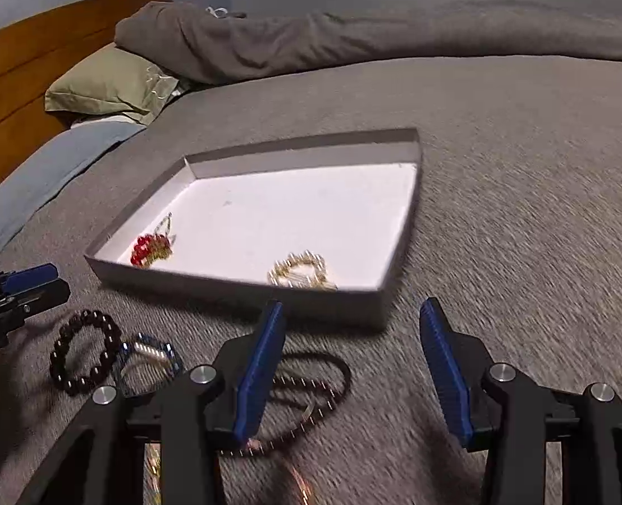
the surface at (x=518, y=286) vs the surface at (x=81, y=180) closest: the surface at (x=518, y=286)
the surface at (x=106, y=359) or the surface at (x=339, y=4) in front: the surface at (x=106, y=359)
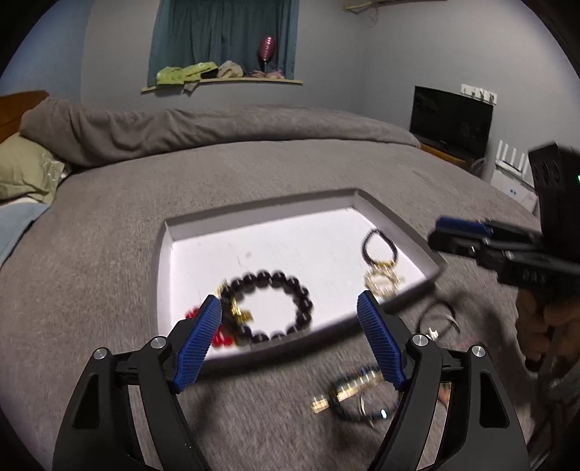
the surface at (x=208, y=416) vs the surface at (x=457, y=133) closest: the surface at (x=208, y=416)
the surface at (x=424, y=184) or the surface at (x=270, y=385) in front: the surface at (x=270, y=385)
